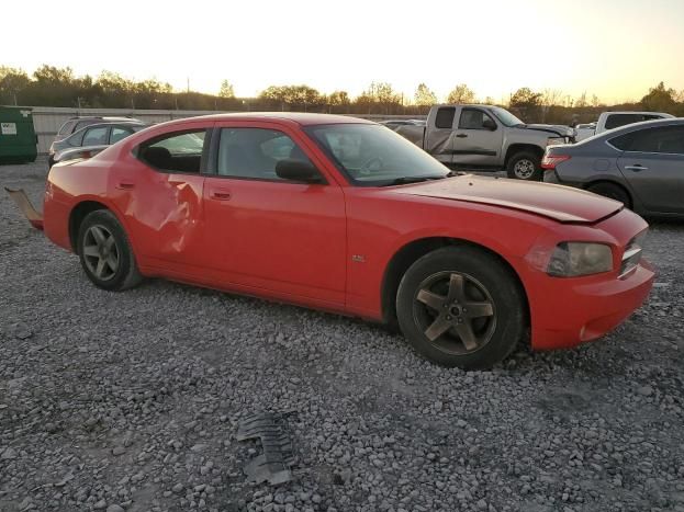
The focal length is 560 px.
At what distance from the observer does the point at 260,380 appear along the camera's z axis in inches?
131

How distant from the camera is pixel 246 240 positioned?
13.3ft

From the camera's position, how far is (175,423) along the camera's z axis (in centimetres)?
287

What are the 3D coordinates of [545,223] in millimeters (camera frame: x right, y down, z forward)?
(1128, -183, 3109)

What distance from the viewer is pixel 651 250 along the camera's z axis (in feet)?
20.9

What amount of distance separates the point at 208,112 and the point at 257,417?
37.2 meters

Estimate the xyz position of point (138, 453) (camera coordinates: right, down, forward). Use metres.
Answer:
(-0.95, 0.93, 2.63)

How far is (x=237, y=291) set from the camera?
4.26 m

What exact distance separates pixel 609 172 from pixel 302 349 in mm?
5633

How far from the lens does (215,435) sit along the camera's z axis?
276 centimetres

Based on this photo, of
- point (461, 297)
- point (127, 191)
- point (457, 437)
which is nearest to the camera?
point (457, 437)

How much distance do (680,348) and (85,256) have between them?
4812 mm

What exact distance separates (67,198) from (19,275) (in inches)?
45.8

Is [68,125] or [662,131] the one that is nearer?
[662,131]

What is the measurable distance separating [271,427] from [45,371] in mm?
1637

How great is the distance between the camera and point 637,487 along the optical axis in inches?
92.7

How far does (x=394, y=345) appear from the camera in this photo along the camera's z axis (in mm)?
3763

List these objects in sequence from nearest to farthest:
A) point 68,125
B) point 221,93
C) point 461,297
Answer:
point 461,297 → point 68,125 → point 221,93

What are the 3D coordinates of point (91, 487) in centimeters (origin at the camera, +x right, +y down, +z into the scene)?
(-106, 99, 239)

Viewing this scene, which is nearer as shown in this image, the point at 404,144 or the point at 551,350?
the point at 551,350

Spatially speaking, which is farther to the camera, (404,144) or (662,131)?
(662,131)

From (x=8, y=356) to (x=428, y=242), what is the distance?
9.34 ft

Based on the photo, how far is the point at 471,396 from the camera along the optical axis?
3106mm
